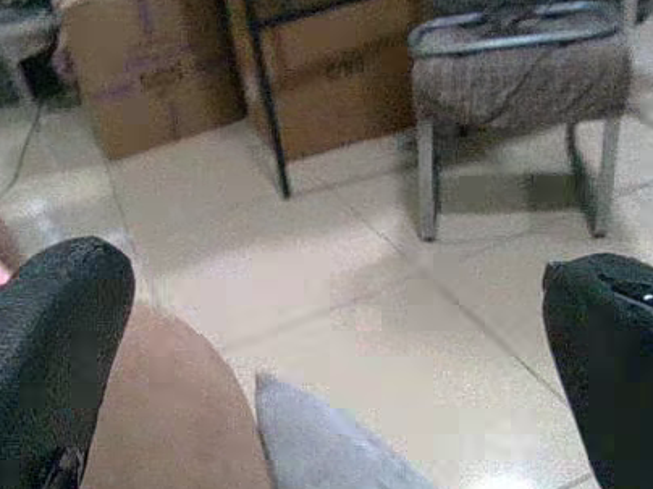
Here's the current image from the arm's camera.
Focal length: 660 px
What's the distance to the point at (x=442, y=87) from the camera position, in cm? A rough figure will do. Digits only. 127
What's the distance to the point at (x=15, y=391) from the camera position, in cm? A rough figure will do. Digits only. 6
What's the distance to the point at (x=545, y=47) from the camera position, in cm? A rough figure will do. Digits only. 125
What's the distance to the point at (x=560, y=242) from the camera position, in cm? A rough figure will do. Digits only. 142
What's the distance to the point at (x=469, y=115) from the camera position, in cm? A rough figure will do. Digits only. 128
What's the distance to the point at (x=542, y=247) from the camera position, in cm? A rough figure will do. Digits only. 142
